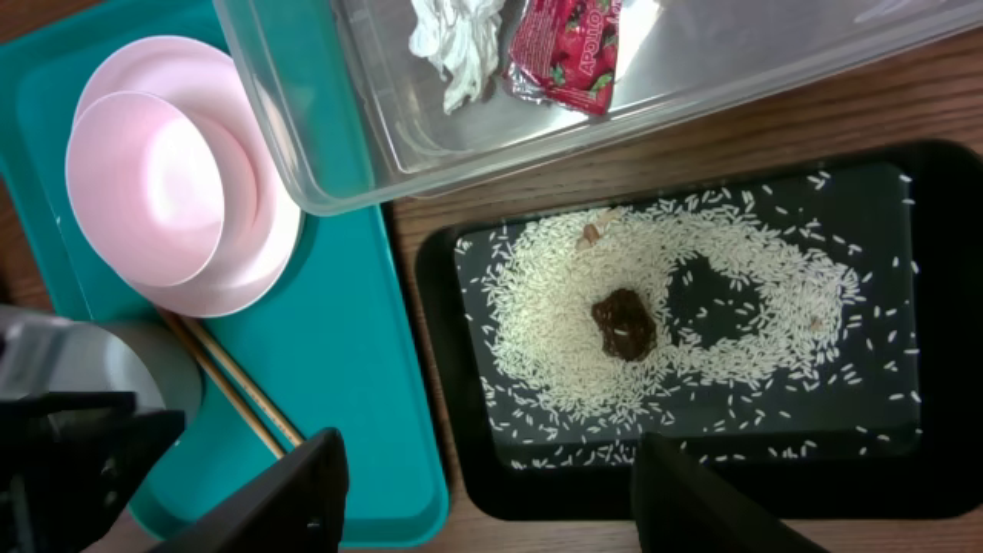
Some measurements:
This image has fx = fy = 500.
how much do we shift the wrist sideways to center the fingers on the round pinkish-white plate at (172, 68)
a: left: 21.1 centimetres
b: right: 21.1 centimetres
a: left: 21.1 centimetres

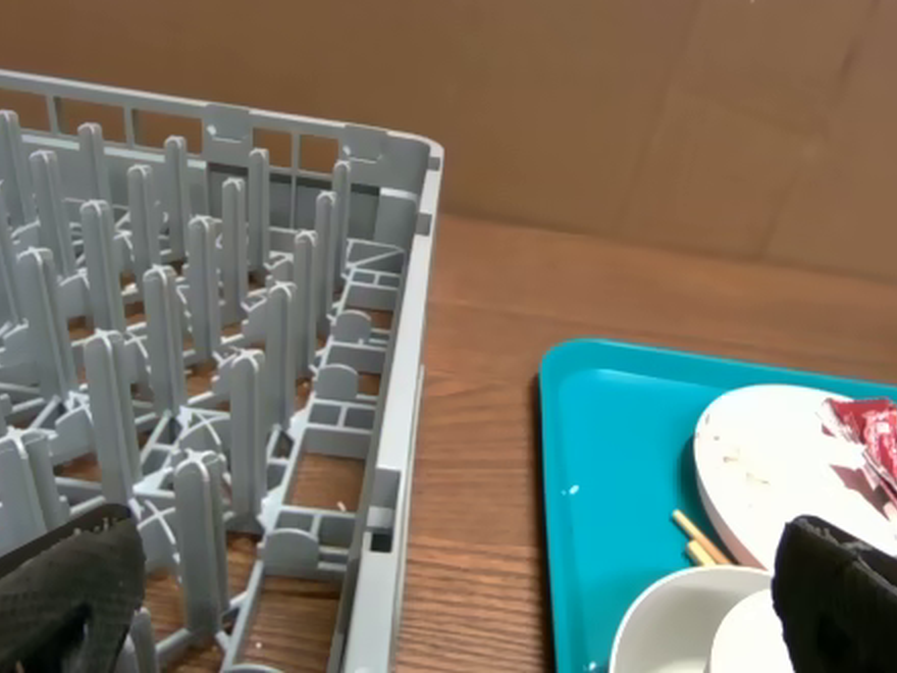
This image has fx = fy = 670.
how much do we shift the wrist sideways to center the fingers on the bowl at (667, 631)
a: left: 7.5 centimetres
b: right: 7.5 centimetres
b: right: 7.5 centimetres

